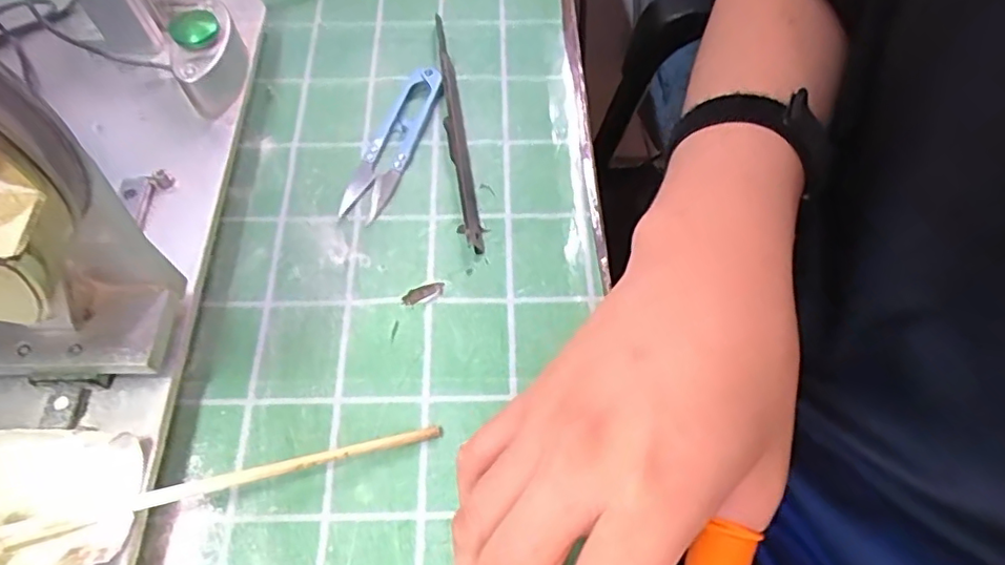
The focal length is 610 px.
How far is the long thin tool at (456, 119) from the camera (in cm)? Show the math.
Opposite edges: (435, 15), (478, 255)
Physical size parallel to the image plane ≈ 13.3 cm
Apparent size = √((478 - 435)² + (255 - 15)²) = 244 px
Depth = focal length · physical size / apparent size = 610 · 13.3 / 244 = 33.2 cm
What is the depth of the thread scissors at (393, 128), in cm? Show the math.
Opposite edges: (420, 68), (342, 218)
Physical size parallel to the image plane ≈ 9.0 cm
Apparent size = √((420 - 342)² + (218 - 68)²) = 169 px
Depth = focal length · physical size / apparent size = 610 · 9.0 / 169 = 32.5 cm
